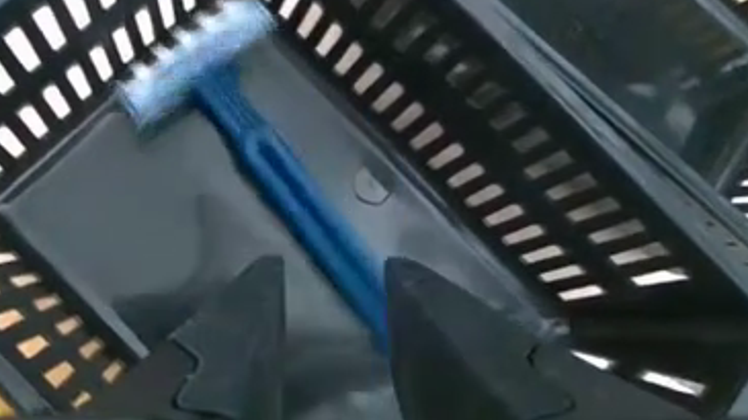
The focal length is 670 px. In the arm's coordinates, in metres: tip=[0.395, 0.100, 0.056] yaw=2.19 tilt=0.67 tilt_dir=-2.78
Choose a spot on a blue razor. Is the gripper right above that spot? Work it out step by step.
Blue razor: pixel (253, 140)
Where the gripper would land: (274, 319)
Offset right in the image ≈ -0.008 m
Offset up in the image ≈ 0.042 m
Image right, in the arm's axes = (cos(yaw), sin(yaw)) = (cos(2.19), sin(2.19)) = (-0.580, 0.814)
Image up, in the arm's axes = (-sin(yaw), cos(yaw)) = (-0.814, -0.580)
Move = offset right · image right + offset up · image up = -0.008 · (-0.580, 0.814) + 0.042 · (-0.814, -0.580) = (-0.030, -0.031) m
Target = tip + move = (0.395, 0.100) + (-0.030, -0.031) = (0.365, 0.069) m
Distance to move = √((-0.030)² + (-0.031)²) = 0.043 m
Lined up (within 0.02 m)? 0.043 ≥ 0.02, so no
